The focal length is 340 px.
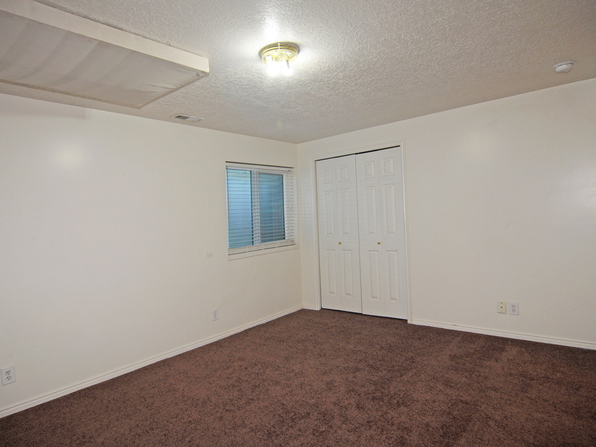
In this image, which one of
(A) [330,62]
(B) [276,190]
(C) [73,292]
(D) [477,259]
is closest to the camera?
(A) [330,62]

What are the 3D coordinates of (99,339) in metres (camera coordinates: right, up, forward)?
(-1.69, -0.99, 2.94)

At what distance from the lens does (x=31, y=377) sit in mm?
2603

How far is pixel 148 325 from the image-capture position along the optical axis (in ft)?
10.7

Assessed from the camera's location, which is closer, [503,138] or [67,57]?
[67,57]

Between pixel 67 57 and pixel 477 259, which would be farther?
pixel 477 259

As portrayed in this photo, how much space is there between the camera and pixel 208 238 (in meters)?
3.80

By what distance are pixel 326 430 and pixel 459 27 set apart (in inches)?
99.6

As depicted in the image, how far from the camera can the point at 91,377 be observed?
2.87m

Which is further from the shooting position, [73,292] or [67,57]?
[73,292]

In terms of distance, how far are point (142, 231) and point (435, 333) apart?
124 inches

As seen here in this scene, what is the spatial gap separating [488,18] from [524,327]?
276 cm

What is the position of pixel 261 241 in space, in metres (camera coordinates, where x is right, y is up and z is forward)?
(-0.47, -0.24, 4.47)

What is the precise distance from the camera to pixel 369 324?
4016mm

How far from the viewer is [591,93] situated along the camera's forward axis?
9.42ft

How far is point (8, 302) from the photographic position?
8.30 feet

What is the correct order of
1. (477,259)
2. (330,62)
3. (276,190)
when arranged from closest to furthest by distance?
(330,62) → (477,259) → (276,190)

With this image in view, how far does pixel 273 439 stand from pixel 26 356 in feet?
6.51

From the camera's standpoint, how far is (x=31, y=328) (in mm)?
2615

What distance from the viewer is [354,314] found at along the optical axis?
4.46 meters

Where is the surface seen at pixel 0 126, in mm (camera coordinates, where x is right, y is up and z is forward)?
(-2166, 706, 2520)

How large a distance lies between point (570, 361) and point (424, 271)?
1463 mm

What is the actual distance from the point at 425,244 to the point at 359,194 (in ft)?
3.45
